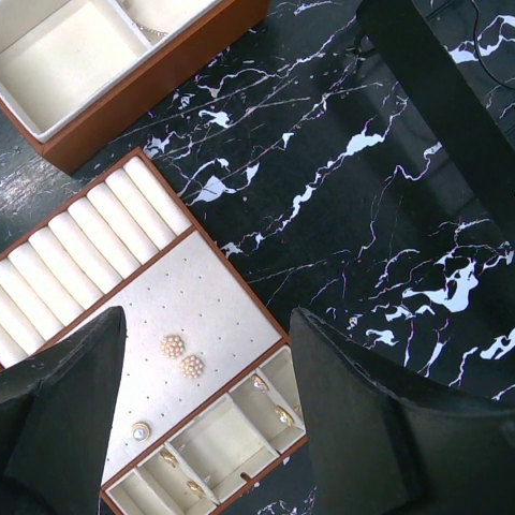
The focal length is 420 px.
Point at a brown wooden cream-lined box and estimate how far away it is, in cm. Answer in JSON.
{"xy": [124, 246], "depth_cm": 26.3}
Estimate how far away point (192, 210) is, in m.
0.285
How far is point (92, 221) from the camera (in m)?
0.260
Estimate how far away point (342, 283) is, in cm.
29.3
